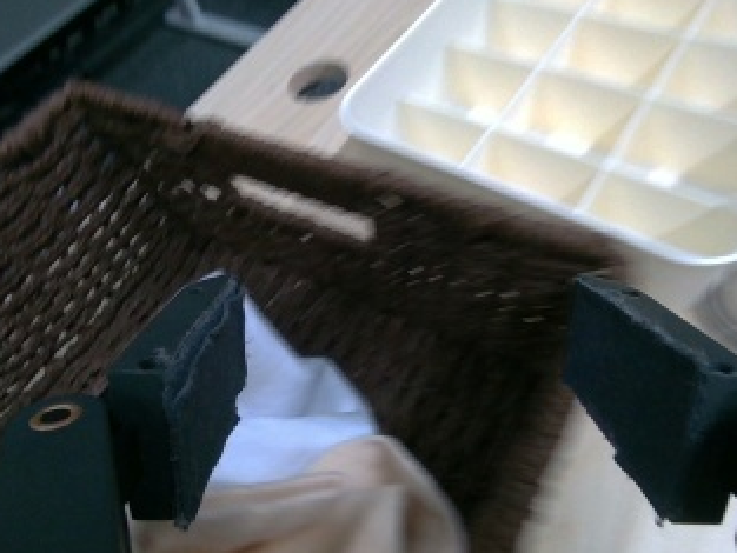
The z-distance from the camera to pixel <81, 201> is 272mm.
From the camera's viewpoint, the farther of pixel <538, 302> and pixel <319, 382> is pixel <319, 382>.
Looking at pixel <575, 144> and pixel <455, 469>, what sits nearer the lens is pixel <455, 469>.
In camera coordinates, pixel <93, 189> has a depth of 276mm.
